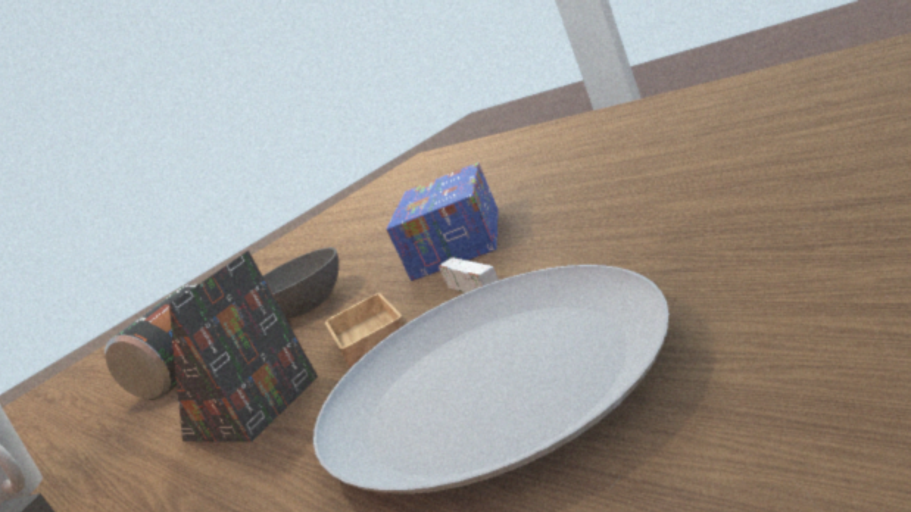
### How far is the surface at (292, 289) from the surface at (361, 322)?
10.2cm

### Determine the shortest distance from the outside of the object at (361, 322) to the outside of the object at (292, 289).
8.6cm

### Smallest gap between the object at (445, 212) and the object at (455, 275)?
4.6cm

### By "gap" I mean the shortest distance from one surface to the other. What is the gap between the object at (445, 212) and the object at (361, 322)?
5.7cm

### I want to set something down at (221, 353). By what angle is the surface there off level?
90°

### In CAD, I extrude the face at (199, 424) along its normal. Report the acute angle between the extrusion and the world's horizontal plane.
0°

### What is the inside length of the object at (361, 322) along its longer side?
8.1cm

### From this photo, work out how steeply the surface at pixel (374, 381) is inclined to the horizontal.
25°

